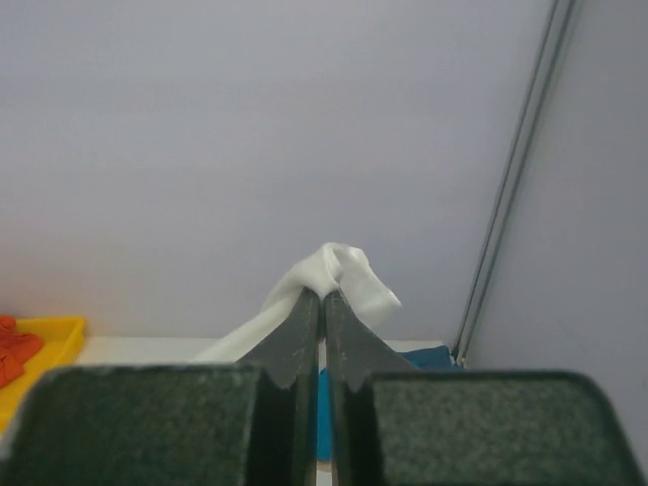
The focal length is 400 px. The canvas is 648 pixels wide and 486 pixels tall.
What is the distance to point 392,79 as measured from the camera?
629 mm

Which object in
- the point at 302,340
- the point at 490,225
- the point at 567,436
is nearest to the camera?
the point at 567,436

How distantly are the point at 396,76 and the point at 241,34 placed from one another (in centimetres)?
24.7

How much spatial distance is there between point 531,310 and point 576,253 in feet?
0.480

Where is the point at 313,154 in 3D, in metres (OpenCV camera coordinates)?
(-0.021, -0.165, 0.692)

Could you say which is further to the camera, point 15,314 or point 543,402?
point 15,314

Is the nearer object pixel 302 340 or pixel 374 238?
pixel 302 340

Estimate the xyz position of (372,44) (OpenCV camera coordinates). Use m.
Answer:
(0.072, -0.313, 0.601)

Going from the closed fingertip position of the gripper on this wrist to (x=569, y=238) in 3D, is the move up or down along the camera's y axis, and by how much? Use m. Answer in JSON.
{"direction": "up", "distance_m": 0.032}

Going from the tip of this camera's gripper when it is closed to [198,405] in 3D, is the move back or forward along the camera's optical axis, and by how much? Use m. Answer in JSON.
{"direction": "back", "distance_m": 0.117}

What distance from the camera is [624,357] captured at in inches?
18.14

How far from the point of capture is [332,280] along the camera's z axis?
0.453 ft

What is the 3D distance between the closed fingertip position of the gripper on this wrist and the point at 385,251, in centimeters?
66.0

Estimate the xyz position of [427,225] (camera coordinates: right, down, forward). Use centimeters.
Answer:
(19.9, -4.5, 76.8)

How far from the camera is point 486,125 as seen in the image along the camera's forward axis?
0.668 meters

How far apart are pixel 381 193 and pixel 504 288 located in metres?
0.298

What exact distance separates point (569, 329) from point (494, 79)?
401 millimetres

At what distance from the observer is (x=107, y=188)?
2.371ft

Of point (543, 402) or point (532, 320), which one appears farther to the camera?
point (532, 320)

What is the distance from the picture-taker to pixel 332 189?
728 mm

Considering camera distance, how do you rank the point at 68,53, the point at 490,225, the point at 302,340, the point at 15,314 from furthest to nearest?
the point at 15,314, the point at 490,225, the point at 68,53, the point at 302,340

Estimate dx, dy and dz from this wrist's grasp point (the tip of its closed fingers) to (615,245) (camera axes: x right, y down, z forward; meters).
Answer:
(0.357, -0.021, 0.331)

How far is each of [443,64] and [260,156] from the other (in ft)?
1.099

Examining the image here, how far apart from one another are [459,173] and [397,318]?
351mm

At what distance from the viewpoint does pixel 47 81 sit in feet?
2.054

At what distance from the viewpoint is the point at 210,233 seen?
0.774 meters

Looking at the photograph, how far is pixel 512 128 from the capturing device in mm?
670
